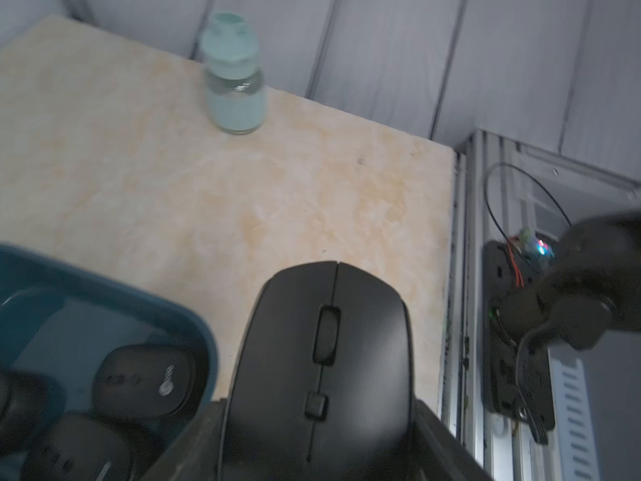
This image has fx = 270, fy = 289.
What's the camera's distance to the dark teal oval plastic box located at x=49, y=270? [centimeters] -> 20.1 cm
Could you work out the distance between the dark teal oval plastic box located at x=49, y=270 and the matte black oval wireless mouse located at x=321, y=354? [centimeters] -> 25.0 cm
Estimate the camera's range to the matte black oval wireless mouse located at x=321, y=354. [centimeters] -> 7.9 cm
